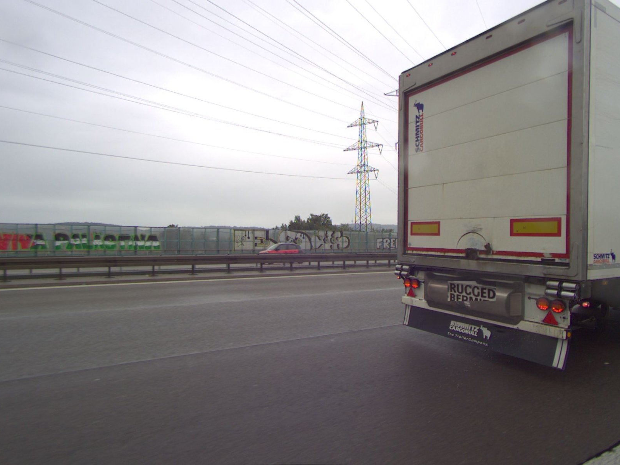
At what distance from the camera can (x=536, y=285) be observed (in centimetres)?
326

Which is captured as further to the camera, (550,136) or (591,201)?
(591,201)

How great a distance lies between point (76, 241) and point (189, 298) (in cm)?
2584

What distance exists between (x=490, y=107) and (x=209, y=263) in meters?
12.6

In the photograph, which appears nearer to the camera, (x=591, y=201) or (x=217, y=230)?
(x=591, y=201)

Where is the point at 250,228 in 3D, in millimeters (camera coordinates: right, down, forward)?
(-5671, -396, 36037)

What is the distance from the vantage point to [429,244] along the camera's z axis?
3.94 m

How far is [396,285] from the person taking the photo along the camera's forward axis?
427 cm

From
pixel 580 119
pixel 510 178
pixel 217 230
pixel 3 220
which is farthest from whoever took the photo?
pixel 217 230

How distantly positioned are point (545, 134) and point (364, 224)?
2.12 m

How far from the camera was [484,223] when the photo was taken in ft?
11.4

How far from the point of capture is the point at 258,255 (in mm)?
14521

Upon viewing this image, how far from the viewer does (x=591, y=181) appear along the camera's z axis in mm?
3956

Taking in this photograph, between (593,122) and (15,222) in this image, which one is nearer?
(593,122)

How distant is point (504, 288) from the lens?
11.5 feet

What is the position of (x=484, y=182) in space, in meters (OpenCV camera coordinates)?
(1.60, -0.43, 3.51)

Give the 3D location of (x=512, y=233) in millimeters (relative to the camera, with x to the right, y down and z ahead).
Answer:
(1780, 9, 3394)

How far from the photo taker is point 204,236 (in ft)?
111

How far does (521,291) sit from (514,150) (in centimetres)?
118

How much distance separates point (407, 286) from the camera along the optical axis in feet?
13.5

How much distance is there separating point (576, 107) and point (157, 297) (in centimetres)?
766

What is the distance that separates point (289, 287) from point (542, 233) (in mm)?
6996

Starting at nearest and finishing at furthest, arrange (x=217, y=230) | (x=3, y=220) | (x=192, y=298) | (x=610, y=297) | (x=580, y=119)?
(x=580, y=119)
(x=610, y=297)
(x=192, y=298)
(x=3, y=220)
(x=217, y=230)
